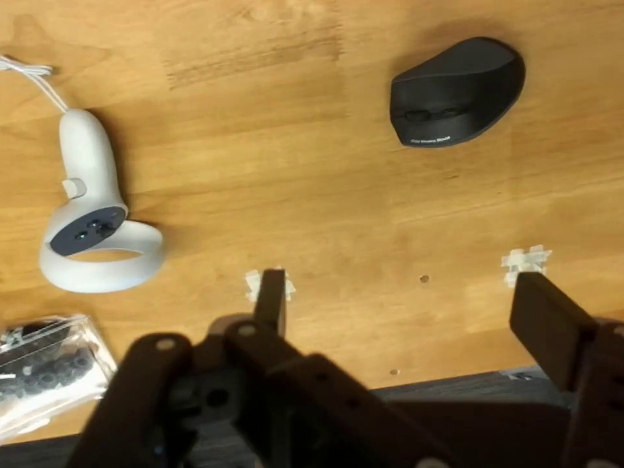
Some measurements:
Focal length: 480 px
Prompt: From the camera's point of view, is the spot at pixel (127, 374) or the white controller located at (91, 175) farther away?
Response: white controller located at (91, 175)

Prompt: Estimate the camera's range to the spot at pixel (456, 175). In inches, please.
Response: 16.6

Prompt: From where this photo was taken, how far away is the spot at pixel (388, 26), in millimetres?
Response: 353

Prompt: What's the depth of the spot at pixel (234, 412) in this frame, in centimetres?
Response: 11.6

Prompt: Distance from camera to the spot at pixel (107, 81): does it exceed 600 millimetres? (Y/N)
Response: N.

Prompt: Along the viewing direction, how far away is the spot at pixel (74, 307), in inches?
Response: 19.0

